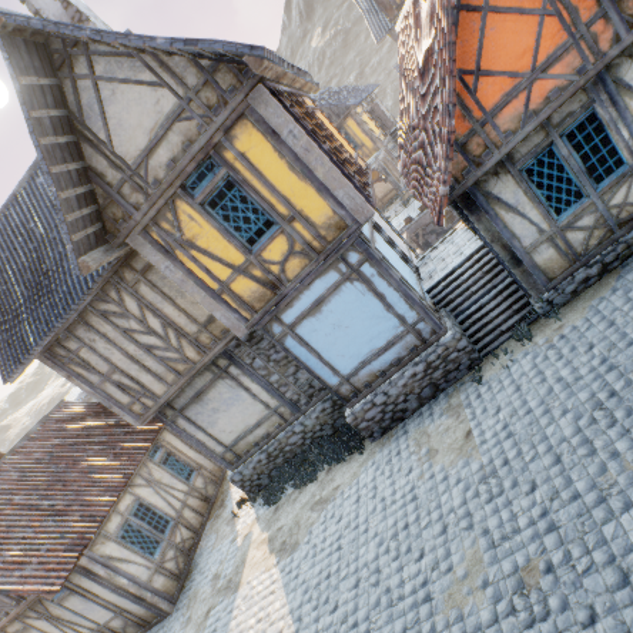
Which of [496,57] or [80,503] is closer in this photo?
[496,57]

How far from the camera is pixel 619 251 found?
841 cm

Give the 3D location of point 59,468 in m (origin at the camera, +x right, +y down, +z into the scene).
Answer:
(-7.96, 4.83, 15.06)

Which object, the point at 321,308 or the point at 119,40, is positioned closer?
the point at 119,40

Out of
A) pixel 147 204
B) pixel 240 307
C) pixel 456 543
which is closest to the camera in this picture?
pixel 456 543

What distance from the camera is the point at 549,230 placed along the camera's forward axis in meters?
8.56

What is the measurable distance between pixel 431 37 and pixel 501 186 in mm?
2744

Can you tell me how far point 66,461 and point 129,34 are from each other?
42.6 ft

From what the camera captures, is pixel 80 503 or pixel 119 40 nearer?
pixel 119 40

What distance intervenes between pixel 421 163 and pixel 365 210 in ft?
7.17

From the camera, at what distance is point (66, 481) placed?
1450 cm

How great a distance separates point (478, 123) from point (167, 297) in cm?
764

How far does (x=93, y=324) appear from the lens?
11687 millimetres

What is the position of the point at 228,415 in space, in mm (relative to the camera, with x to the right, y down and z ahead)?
(-2418, 2858, 13175)

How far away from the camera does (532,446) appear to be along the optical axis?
275 inches

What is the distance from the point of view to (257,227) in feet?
31.0

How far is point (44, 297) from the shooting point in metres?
11.7

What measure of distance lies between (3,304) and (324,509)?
9519mm

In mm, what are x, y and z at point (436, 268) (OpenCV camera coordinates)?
(3219, -1232, 11841)

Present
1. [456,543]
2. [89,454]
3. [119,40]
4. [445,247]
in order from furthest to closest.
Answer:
[89,454]
[445,247]
[119,40]
[456,543]

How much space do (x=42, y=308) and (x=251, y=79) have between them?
7.37 metres

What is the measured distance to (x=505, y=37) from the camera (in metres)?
7.04

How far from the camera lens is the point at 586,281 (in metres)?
8.71
